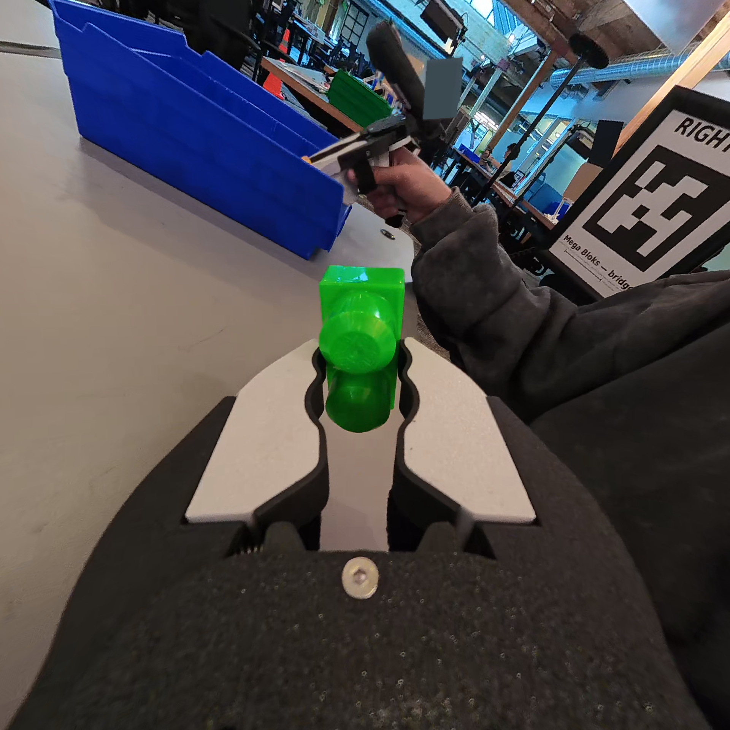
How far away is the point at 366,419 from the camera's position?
119 millimetres

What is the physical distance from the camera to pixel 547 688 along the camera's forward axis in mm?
39

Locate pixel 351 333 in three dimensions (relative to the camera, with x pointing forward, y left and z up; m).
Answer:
(0.100, 0.004, 0.010)

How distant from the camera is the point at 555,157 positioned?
8.845ft

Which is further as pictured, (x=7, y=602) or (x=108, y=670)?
(x=7, y=602)

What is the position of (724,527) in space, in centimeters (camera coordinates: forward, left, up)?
(22.7, -26.6, -12.0)

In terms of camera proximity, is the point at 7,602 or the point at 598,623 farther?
the point at 7,602

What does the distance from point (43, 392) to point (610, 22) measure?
7038mm

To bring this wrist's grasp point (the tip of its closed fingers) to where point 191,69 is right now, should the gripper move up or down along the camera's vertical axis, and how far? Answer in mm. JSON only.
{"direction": "up", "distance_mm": 399}

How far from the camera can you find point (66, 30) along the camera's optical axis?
26.3cm

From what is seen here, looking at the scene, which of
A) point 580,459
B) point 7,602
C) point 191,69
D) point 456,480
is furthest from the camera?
point 191,69

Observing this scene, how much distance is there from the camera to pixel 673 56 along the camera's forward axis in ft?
11.254

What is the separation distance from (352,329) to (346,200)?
36.9 centimetres

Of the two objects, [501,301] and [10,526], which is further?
[501,301]

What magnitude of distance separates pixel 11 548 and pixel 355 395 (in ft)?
0.505

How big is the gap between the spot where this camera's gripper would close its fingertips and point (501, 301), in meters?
0.356

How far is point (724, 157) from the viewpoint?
0.458 meters

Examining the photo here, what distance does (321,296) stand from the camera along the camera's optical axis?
0.372 feet

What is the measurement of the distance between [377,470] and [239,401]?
6.67 inches

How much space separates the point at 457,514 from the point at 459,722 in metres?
0.030

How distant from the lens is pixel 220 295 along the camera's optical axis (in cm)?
27.6

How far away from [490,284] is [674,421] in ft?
0.805

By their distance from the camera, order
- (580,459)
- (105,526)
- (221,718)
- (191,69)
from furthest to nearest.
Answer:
(191,69), (580,459), (105,526), (221,718)

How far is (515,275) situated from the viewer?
1.414 ft

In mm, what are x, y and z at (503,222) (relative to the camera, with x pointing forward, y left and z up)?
(3344, -1517, 1550)

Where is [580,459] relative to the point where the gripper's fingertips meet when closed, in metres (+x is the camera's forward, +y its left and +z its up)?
(0.175, -0.225, -0.107)

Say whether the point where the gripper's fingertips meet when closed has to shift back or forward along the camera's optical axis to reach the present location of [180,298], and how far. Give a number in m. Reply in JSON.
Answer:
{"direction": "forward", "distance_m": 0.107}
